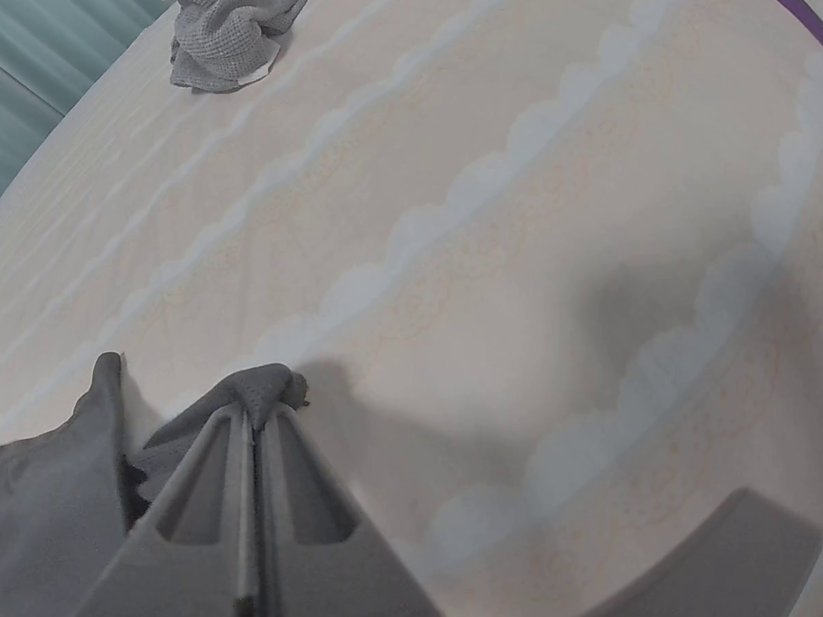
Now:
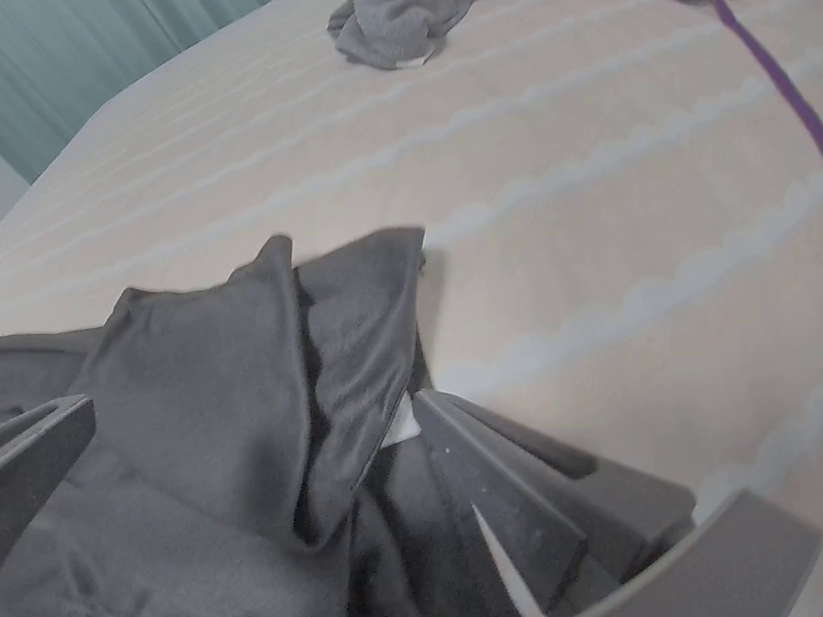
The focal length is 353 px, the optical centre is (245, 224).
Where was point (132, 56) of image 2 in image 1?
[19, 136]
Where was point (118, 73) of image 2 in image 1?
[11, 158]
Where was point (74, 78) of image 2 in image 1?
out of view
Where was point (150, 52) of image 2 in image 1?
[35, 127]
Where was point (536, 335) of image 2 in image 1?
[487, 488]
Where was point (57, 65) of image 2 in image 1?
out of view
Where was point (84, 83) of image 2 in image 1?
out of view
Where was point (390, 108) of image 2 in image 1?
[237, 142]
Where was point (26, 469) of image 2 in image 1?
on the gripper
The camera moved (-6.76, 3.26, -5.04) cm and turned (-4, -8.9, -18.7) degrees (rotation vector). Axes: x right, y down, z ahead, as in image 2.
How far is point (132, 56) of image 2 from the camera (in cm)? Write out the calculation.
In image 1: (19, 136)
Lens distortion: too large to triangulate
Estimated depth ~ 161.5 cm
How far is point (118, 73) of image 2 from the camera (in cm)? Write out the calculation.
In image 1: (11, 158)
Lens distortion: too large to triangulate
Estimated depth ~ 169.6 cm
